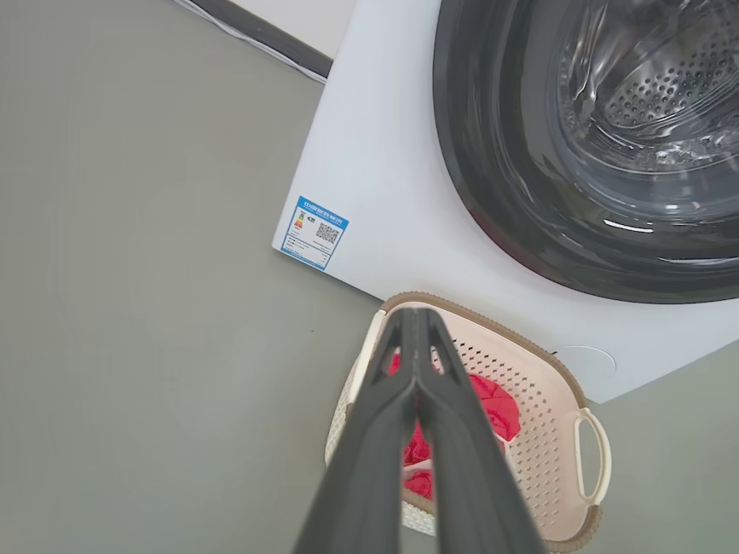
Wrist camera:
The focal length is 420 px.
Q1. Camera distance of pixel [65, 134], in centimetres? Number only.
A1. 63

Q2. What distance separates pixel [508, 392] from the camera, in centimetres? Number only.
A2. 54

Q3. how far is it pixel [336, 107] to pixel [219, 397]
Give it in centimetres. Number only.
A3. 35

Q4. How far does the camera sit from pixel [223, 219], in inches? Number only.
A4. 26

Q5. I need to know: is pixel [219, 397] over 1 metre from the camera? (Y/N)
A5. N

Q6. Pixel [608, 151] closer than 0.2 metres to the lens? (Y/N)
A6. N

